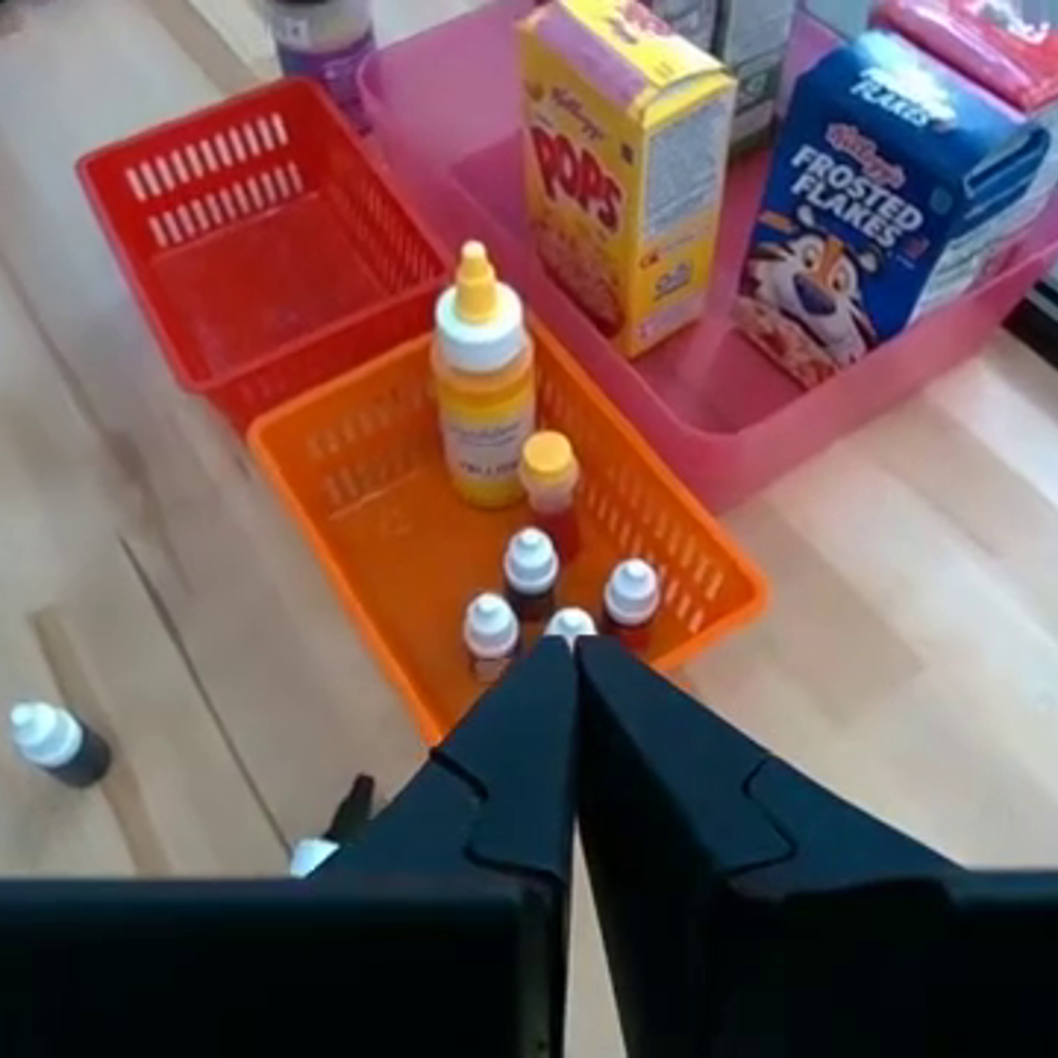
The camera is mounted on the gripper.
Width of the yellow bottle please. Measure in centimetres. 3.2
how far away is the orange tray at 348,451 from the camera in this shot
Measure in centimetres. 36.2
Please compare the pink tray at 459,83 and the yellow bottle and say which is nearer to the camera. yellow bottle
